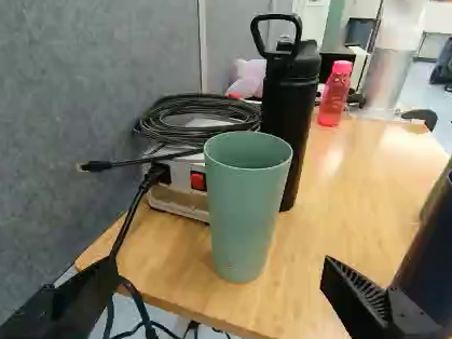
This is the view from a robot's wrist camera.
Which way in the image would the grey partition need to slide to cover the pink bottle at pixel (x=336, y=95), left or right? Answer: right
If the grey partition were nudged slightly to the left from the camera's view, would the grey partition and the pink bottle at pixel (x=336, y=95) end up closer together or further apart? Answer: further apart
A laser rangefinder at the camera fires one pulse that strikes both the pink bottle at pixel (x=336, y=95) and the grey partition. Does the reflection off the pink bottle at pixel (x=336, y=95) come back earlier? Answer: no
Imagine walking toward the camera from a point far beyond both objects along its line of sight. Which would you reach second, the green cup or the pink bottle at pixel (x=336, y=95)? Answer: the green cup
